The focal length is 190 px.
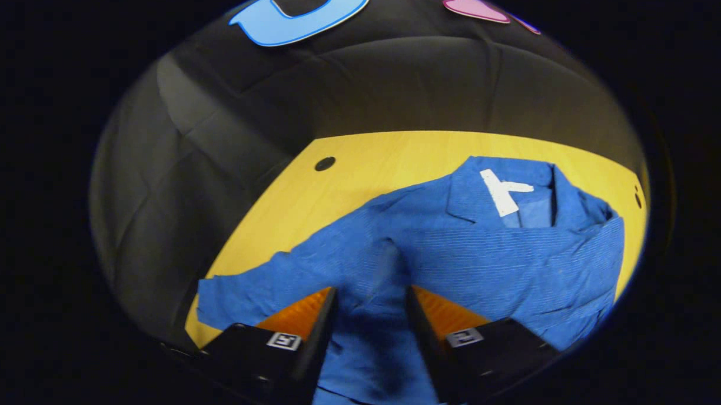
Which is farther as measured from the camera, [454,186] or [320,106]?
[320,106]

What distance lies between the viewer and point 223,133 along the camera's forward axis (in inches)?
19.55

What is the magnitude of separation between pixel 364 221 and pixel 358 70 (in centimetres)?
34.7

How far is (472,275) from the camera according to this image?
0.160 metres

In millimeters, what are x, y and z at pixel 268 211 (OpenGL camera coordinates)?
(-212, -21, -396)

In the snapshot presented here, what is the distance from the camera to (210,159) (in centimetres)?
49.9

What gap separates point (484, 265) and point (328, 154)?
441mm

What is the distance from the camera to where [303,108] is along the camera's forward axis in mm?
452

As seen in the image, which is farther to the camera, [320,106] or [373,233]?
[320,106]

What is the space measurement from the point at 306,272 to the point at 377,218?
132mm

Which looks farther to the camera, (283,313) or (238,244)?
(238,244)

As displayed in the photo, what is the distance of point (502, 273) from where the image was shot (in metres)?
0.146

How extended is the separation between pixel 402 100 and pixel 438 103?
78mm

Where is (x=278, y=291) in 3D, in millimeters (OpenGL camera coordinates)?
(-120, -144, -226)

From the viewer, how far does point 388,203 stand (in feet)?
0.916

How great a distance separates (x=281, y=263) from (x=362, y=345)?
18.1 cm

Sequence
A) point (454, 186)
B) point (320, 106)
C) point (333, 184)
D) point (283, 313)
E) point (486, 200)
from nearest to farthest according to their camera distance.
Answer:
1. point (283, 313)
2. point (486, 200)
3. point (454, 186)
4. point (333, 184)
5. point (320, 106)

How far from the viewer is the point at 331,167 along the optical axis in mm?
423

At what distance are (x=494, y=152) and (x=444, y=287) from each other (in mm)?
298

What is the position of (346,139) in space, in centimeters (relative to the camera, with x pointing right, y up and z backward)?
(-3.8, 20.1, -50.2)

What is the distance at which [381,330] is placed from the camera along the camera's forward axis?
0.493 ft

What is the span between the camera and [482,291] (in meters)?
0.143

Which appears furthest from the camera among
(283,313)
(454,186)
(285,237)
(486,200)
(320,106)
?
(320,106)
